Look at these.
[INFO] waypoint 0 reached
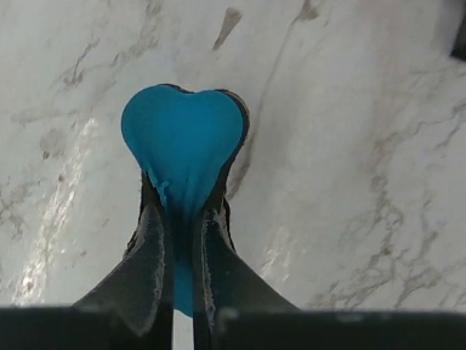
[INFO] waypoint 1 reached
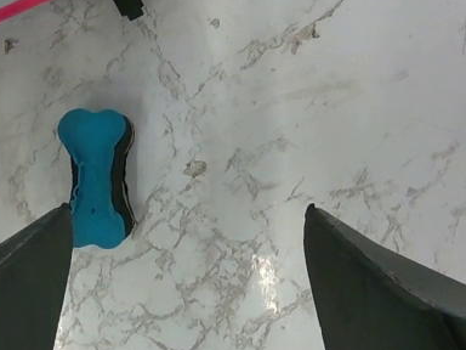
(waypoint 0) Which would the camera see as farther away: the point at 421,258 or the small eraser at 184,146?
point at 421,258
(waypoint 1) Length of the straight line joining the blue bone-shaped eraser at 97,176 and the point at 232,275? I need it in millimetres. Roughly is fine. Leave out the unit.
93
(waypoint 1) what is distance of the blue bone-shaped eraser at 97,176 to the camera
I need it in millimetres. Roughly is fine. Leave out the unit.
244
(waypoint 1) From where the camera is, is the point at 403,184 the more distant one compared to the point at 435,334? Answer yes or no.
yes
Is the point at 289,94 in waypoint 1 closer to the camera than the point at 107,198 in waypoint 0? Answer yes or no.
no
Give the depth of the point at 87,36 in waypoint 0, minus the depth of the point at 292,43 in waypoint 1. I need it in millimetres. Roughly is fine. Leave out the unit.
-59
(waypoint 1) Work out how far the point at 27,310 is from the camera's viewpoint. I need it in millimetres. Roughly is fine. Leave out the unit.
105
